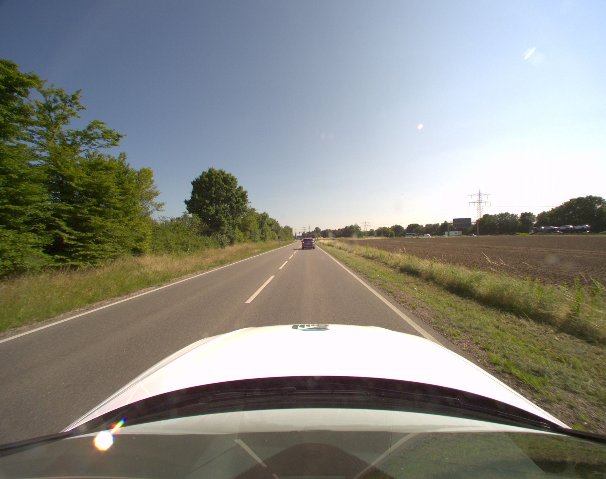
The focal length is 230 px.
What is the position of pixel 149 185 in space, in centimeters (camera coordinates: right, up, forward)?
(-861, 283, 1234)

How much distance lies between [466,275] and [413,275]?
2401mm

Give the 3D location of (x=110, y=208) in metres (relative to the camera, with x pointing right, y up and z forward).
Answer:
(-8.75, 1.29, 10.11)

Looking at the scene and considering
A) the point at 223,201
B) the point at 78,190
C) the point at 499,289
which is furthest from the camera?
the point at 223,201

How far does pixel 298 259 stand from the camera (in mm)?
16395

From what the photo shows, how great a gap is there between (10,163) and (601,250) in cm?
4049

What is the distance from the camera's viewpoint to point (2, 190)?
6.02 m

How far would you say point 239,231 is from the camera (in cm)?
3173

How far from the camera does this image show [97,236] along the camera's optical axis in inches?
367

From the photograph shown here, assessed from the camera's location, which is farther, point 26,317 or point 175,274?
point 175,274

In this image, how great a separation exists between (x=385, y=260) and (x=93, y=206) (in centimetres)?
1437

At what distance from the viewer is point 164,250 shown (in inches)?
558

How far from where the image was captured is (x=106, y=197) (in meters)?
9.20

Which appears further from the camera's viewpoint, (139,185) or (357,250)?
(357,250)

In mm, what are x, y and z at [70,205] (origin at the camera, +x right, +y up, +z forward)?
(-8588, 1172, 8221)

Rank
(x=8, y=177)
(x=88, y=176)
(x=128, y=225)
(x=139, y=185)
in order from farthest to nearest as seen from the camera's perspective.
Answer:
(x=139, y=185), (x=128, y=225), (x=88, y=176), (x=8, y=177)

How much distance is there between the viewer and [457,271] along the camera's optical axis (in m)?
7.35

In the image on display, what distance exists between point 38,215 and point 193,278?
16.3ft

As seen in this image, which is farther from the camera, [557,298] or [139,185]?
[139,185]

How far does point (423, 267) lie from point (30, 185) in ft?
42.8

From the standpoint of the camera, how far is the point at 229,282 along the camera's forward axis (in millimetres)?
8083

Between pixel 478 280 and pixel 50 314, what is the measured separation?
10.6m

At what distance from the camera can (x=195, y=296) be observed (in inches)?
242
